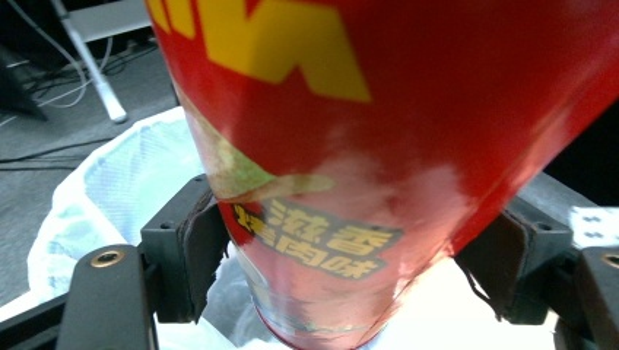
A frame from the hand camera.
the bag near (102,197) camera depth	23 cm
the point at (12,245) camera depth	114 cm
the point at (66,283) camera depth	18 cm
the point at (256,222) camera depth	6 cm
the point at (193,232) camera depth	7 cm
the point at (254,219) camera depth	6 cm
